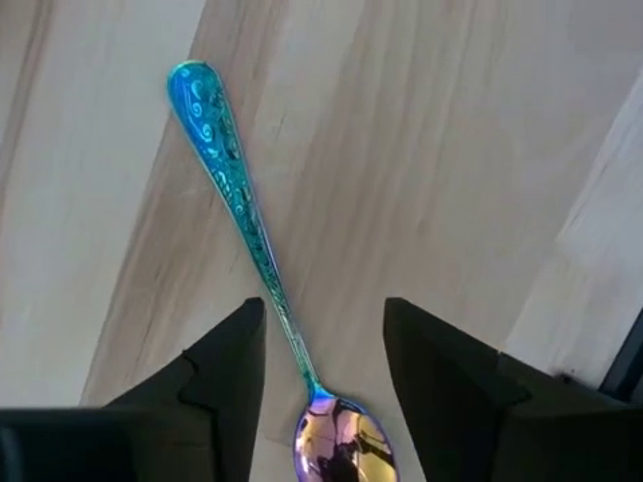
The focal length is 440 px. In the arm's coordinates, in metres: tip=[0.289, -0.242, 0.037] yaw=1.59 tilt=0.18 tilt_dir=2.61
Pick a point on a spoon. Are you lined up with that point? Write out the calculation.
Spoon: at (244, 224)
Spot straight below the gripper: (306, 277)
Gap right in the image ~ -0.022 m
Gap up in the image ~ 0.019 m
Image right, in the arm's axes = (cos(yaw), sin(yaw)) = (cos(1.59), sin(1.59)) = (-0.019, 1.000)
Image up, in the arm's axes = (-sin(yaw), cos(yaw)) = (-1.000, -0.019)
Move = gap right * image right + gap up * image up = -0.022 * (-0.019, 1.000) + 0.019 * (-1.000, -0.019) = (-0.019, -0.022) m
New position = tip + move = (0.289, -0.242) + (-0.019, -0.022) = (0.270, -0.264) m
Distance to move = sqrt((-0.019)**2 + (-0.022)**2) = 0.029 m
Lined up (within 0.02 m)? 0.029 >= 0.02, so no
